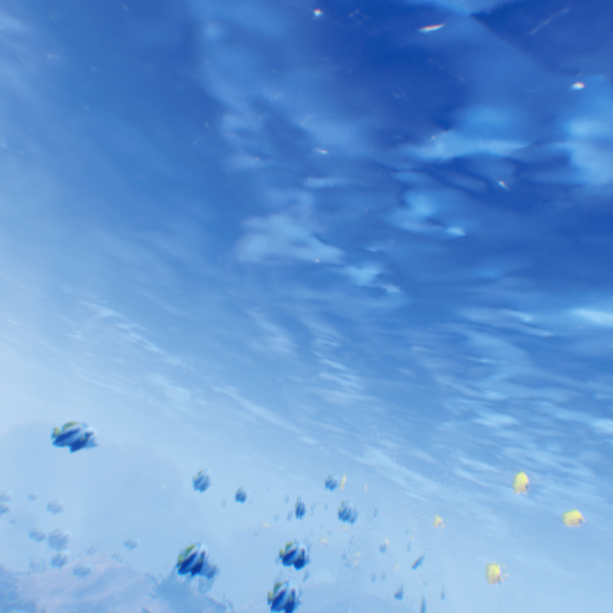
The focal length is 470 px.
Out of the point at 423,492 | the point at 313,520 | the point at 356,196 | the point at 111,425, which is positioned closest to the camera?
the point at 356,196

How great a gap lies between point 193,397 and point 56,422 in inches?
611

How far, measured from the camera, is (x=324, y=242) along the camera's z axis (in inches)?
479

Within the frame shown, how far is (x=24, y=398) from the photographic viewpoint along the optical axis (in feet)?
216

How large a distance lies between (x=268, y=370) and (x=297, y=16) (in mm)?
16400

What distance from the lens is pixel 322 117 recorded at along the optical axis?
29.3ft

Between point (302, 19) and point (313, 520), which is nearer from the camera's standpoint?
point (302, 19)

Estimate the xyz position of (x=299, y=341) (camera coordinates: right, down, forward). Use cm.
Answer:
(-30, 135, 1794)

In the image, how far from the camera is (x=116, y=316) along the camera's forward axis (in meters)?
22.7

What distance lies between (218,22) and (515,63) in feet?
16.0

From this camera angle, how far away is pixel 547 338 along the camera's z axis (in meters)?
12.5

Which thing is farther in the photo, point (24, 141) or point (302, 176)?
point (24, 141)

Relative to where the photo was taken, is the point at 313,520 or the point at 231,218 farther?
the point at 313,520

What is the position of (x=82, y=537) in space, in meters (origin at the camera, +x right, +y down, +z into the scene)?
(-15.04, 15.50, 31.12)

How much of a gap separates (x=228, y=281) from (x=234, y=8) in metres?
9.14

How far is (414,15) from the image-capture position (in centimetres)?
688

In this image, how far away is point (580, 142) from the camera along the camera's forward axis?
7.68 meters

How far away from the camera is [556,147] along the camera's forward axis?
310 inches

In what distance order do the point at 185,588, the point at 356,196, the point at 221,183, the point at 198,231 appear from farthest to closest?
1. the point at 185,588
2. the point at 198,231
3. the point at 221,183
4. the point at 356,196

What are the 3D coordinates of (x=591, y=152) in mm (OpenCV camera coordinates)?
(4677, -2521, 7762)

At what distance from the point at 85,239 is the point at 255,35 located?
11.4m

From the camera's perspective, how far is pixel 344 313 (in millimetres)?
14968

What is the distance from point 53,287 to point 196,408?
49.2 feet
